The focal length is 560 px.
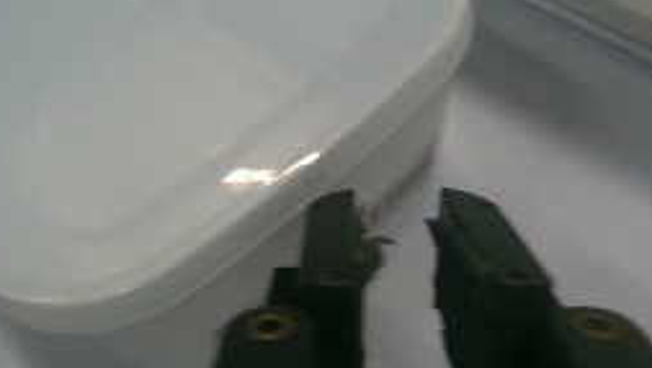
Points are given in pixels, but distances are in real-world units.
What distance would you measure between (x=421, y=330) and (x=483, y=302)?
72 millimetres

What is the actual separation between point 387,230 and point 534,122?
5.9 cm

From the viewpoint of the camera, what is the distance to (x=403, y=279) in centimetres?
15.1

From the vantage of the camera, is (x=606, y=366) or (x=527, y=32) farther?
(x=527, y=32)

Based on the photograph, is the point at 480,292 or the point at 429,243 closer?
the point at 480,292

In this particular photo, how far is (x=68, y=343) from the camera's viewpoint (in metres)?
0.153

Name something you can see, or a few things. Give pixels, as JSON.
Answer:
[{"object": "container", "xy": [153, 91]}]

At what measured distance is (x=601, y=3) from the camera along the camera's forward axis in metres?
0.174

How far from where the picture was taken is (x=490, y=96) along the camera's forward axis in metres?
0.179

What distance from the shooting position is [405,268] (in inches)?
5.97

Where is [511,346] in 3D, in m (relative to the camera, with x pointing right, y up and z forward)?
(0.025, -0.022, 0.074)

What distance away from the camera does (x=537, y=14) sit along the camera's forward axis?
0.195 metres

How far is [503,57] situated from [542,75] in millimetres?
14

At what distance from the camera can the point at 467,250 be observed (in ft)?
0.269

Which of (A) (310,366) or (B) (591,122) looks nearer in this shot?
(A) (310,366)

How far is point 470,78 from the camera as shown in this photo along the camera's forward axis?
184 mm

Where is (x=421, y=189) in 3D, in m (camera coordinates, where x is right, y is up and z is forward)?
(0.028, -0.002, 0.162)

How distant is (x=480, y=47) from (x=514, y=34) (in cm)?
1.3
